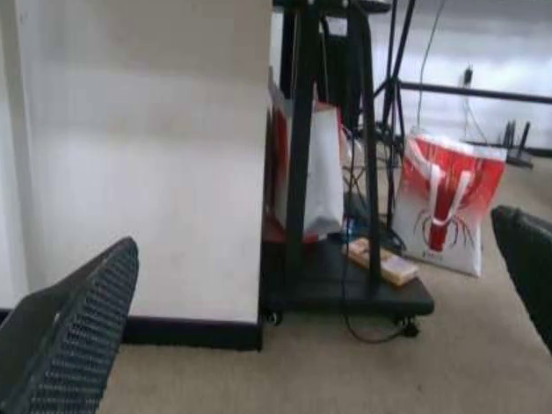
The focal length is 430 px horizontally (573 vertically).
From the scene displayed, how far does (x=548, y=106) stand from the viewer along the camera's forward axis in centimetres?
296.2

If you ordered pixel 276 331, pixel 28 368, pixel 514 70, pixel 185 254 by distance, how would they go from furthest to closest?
pixel 514 70 > pixel 276 331 > pixel 185 254 > pixel 28 368

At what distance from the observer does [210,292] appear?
903 mm

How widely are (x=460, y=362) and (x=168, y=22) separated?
82.5 cm

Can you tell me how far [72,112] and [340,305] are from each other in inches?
25.22

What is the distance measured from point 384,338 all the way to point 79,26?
81.8cm

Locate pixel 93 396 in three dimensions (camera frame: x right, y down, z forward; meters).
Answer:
(-0.040, 0.031, 0.094)

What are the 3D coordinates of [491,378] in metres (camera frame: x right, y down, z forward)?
(0.469, 0.281, 0.935)

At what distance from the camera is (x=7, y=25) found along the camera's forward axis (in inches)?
27.82

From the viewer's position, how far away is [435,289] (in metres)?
1.25

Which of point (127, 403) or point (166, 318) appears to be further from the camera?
point (166, 318)

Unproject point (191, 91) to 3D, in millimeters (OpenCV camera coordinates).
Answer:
(-161, -161, 801)

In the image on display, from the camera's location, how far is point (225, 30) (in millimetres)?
779

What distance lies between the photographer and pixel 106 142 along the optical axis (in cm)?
81.1

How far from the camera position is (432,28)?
2.81 m

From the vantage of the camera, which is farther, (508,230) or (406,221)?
(406,221)

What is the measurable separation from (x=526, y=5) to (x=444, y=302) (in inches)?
92.01

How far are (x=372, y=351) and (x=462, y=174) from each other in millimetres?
566

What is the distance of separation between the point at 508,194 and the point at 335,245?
4.735 ft

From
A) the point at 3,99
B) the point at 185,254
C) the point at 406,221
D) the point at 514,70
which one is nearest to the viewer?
the point at 3,99

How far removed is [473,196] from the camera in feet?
4.22

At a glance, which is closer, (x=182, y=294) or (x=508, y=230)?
(x=508, y=230)

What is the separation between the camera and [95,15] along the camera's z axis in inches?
29.78
